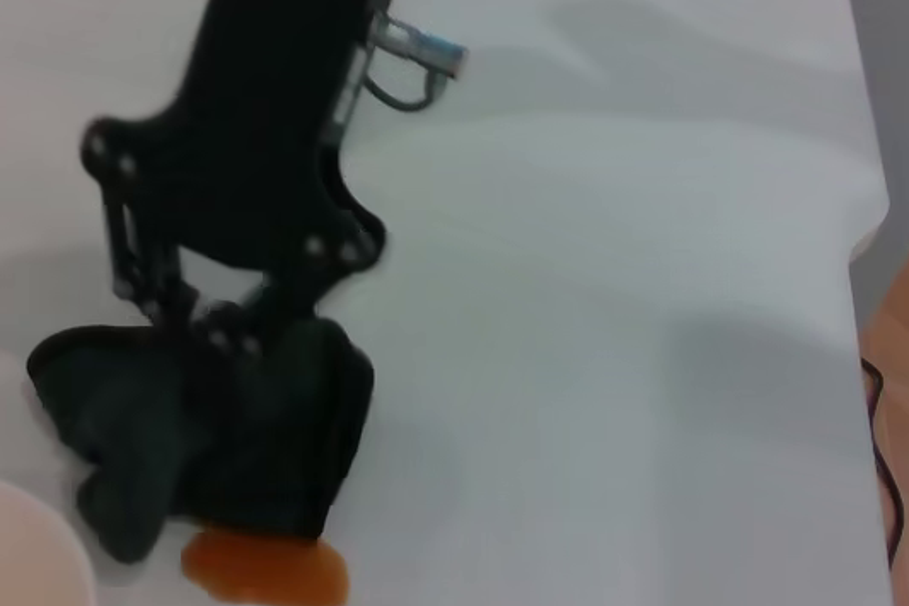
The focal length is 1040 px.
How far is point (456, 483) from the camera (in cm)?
34.5
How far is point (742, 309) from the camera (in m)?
0.432
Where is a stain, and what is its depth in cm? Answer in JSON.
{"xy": [265, 571], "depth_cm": 31.1}
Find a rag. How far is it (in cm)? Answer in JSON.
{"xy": [207, 427], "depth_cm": 30.4}
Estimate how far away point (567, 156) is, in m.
0.497
